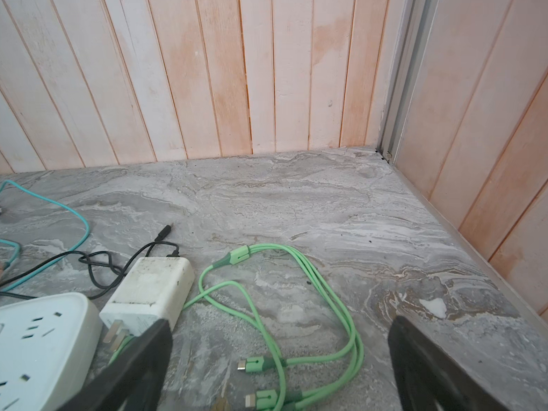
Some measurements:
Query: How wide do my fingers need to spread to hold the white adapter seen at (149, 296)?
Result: 5.9cm
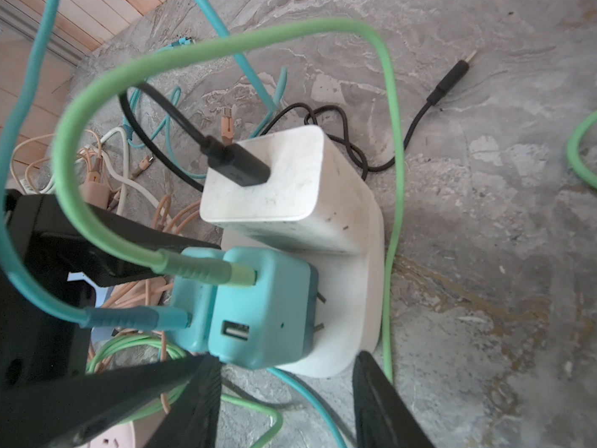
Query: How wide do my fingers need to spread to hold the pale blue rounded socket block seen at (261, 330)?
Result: 4.3cm
